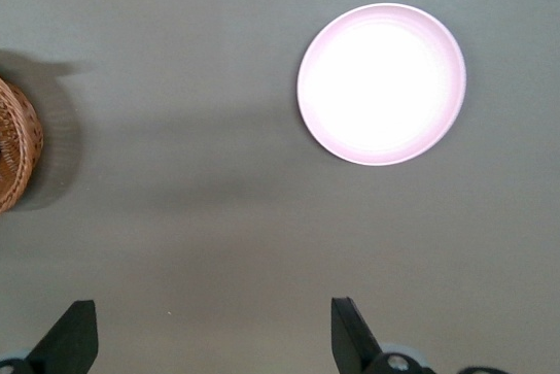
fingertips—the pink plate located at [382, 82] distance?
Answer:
about 0.412 meters
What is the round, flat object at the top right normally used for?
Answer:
Serving or holding food
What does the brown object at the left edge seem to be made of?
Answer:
Woven wicker or a similar material
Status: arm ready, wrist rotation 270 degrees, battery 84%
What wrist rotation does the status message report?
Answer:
The wrist rotation is 270 degrees.
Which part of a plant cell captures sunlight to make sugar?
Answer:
The chloroplast
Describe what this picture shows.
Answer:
A pale pink plate and part of a brown woven basket sit on a plain grey surface, with two black gripper fingers at the bottom edge.
